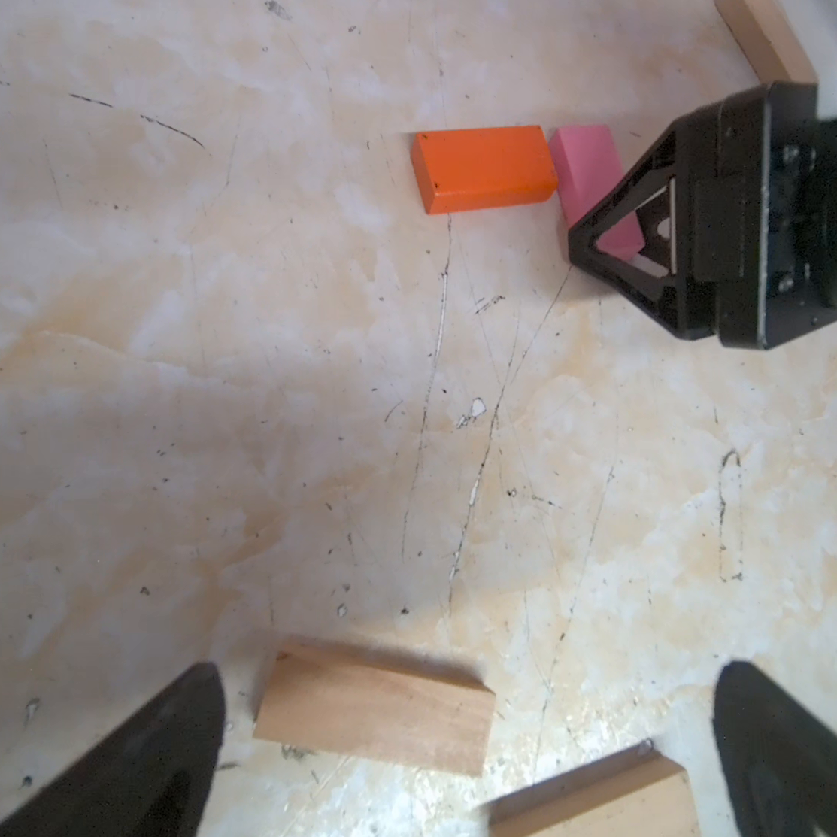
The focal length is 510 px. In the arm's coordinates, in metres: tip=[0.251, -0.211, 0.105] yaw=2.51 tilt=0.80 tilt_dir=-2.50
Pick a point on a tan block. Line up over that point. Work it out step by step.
Tan block: pixel (374, 706)
Spot straight below the gripper: (391, 632)
Gap right in the picture ≈ -0.006 m
Gap up in the picture ≈ -0.019 m
Picture right, in the arm's axes = (cos(yaw), sin(yaw)) = (cos(2.51), sin(2.51)) = (-0.807, 0.590)
Picture up, in the arm's axes = (-sin(yaw), cos(yaw)) = (-0.590, -0.807)
Move = gap right * picture right + gap up * picture up = -0.006 * (-0.807, 0.590) + (-0.019) * (-0.590, -0.807) = (0.016, 0.012) m
New position = tip + move = (0.251, -0.211) + (0.016, 0.012) = (0.267, -0.199) m
Length of the move = sqrt(0.016^2 + 0.012^2) = 0.02000 m
Lined up before the move (within 0.02 m)? 0.02000 >= 0.02, so no
